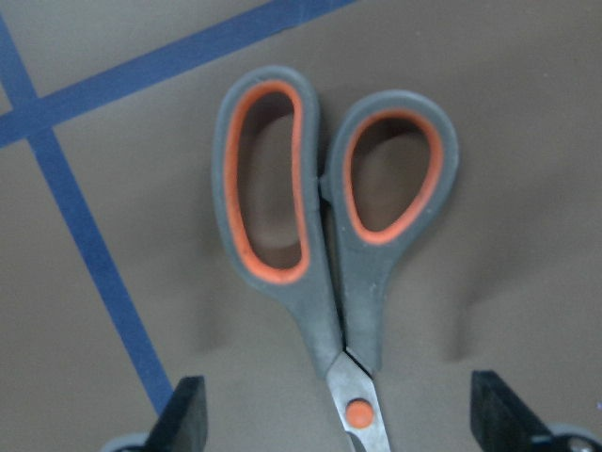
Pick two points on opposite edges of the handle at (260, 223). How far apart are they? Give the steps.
Physical span ≈ 3.5 cm
Opposite edges: (219, 228), (320, 218)
Apparent span = √((320 − 219)² + (228 − 218)²) = 101 px
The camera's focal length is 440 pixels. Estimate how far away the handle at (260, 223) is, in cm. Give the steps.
Depth = focal length × physical span ÷ apparent span = 440 × 3.5 ÷ 101 = 15.2 cm
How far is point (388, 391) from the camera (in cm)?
16.1
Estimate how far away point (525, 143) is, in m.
0.145
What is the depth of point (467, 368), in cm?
15.8
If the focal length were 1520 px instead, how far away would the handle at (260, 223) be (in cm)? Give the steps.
Depth = focal length × physical span ÷ apparent span = 1520 × 3.5 ÷ 101 = 52.7 cm
